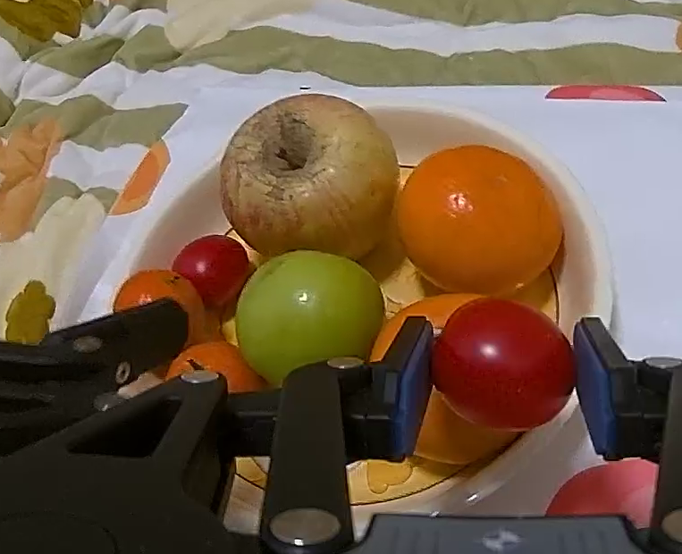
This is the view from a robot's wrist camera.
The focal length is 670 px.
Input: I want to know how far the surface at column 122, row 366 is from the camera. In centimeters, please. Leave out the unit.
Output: 16.2
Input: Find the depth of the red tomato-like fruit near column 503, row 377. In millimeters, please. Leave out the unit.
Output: 128
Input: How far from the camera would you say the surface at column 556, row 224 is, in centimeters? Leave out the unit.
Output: 23.7
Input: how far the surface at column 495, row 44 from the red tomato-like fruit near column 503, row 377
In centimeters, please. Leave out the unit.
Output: 61.2
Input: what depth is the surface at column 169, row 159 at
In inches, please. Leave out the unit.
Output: 14.7
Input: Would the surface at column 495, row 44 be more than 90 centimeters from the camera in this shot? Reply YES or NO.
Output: NO
